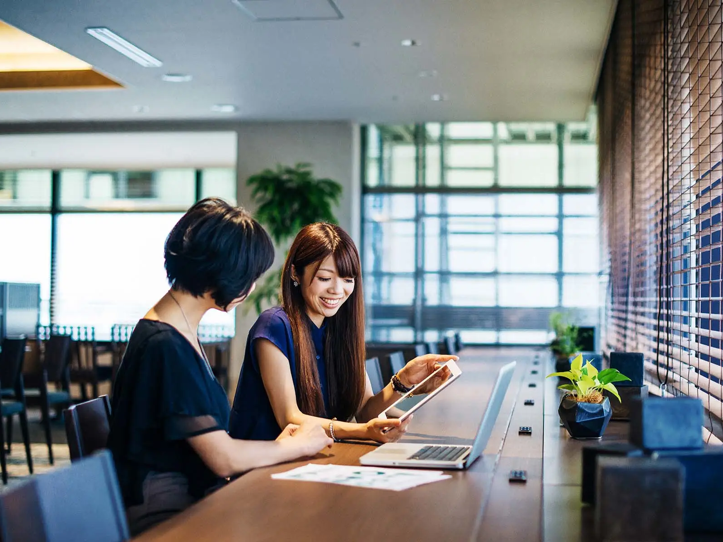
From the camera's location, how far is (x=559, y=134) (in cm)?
895

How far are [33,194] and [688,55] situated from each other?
10.8 m

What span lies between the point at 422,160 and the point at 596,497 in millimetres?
8241

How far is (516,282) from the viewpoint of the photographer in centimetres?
907

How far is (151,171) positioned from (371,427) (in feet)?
33.7

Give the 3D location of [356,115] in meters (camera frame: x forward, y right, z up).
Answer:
(8.46, -0.05, 1.69)

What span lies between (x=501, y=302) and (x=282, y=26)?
473 cm

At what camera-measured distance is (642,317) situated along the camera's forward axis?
394 cm

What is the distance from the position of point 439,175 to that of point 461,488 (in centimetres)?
774

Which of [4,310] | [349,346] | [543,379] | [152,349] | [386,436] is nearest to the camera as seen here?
[152,349]

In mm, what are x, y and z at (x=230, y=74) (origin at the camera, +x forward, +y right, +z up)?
(6793, -1144, 1716)

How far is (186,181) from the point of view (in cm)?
1175

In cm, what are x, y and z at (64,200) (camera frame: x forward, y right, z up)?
(1172, -446, 106)

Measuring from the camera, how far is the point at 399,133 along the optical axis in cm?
921

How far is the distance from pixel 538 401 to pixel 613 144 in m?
2.80

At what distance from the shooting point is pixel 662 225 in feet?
9.71

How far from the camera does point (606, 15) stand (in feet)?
16.9

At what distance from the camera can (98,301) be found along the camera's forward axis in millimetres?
11789

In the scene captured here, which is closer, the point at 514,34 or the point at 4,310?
the point at 514,34

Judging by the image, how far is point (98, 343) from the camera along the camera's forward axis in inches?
341

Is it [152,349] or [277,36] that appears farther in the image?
[277,36]

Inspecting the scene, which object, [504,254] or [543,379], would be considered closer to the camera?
[543,379]

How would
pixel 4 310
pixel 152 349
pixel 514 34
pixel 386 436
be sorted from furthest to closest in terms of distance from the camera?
1. pixel 4 310
2. pixel 514 34
3. pixel 386 436
4. pixel 152 349
